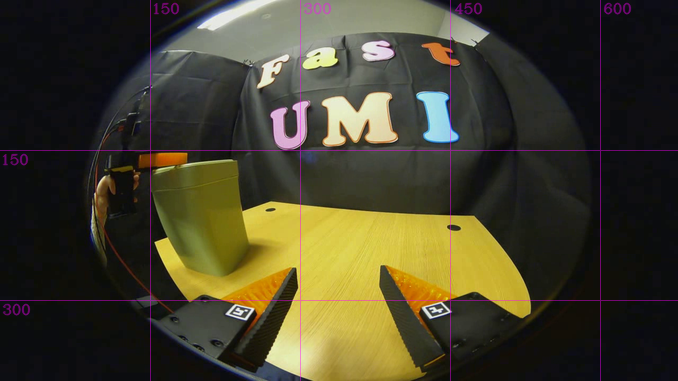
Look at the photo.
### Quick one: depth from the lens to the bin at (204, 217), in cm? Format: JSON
{"answer_cm": 25.2}

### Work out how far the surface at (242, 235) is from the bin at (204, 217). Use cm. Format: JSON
{"answer_cm": 14.9}

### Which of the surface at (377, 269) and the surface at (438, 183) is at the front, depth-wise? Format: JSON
{"answer": "surface at (377, 269)"}

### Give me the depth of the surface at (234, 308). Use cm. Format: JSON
{"answer_cm": 6.5}

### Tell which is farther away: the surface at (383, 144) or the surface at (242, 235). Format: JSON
{"answer": "surface at (383, 144)"}

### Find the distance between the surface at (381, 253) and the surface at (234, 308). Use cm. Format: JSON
{"answer_cm": 37.1}

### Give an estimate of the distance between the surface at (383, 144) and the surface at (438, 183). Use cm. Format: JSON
{"answer_cm": 29.3}

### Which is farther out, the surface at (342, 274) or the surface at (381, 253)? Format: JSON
{"answer": "surface at (381, 253)"}

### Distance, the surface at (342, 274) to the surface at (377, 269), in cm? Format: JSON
{"answer_cm": 7.5}

